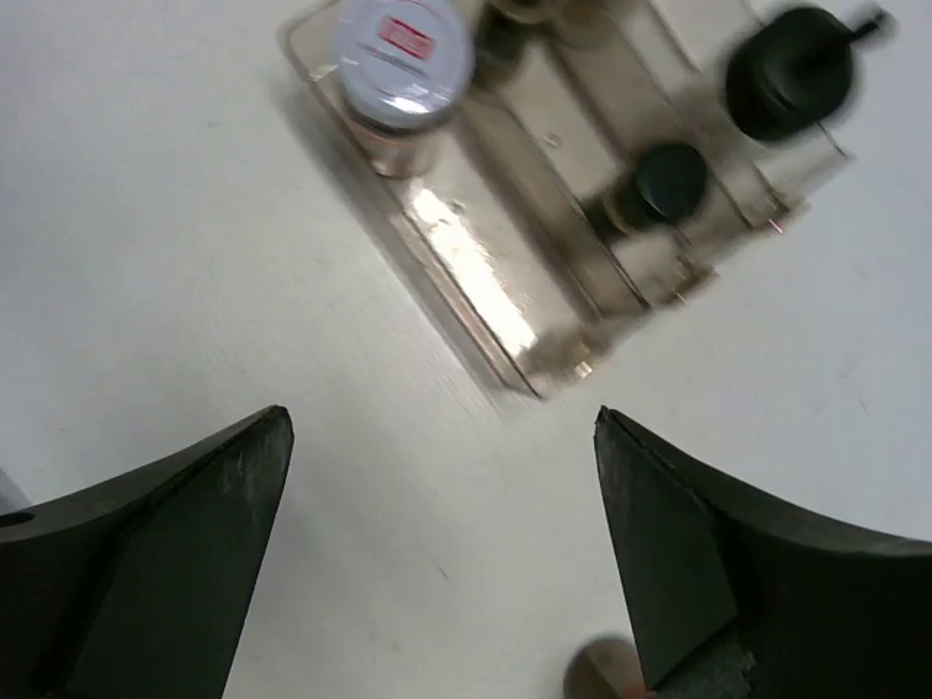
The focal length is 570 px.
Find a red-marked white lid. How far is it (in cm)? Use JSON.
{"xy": [402, 50], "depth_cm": 25.1}
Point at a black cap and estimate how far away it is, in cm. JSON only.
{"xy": [664, 188], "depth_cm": 26.4}
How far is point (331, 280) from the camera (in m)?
0.34
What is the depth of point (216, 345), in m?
0.33
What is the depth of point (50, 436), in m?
0.31
